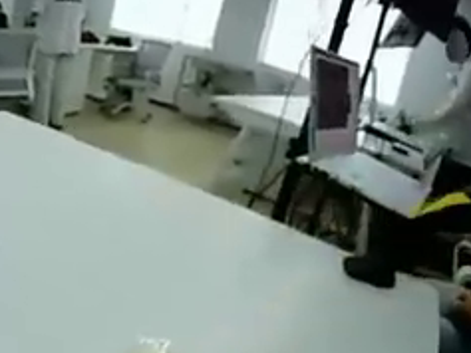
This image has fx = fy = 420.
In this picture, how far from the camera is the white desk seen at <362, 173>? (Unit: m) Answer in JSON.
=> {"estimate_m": 0.891}
